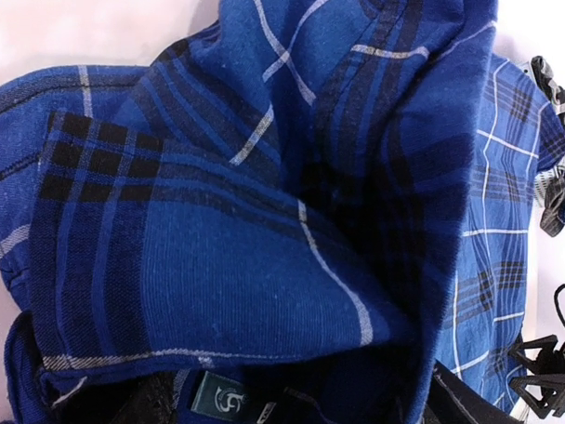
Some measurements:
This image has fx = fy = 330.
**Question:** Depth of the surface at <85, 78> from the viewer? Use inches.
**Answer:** Around 3.5 inches.

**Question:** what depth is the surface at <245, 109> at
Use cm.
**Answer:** 10.4 centimetres from the camera.

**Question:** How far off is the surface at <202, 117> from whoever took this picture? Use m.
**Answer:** It's roughly 0.100 metres from the lens.

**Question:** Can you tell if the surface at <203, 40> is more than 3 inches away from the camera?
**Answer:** Yes

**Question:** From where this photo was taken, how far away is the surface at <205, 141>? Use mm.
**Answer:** That's 100 millimetres.

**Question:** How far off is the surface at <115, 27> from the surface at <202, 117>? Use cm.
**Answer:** Roughly 5.4 centimetres.

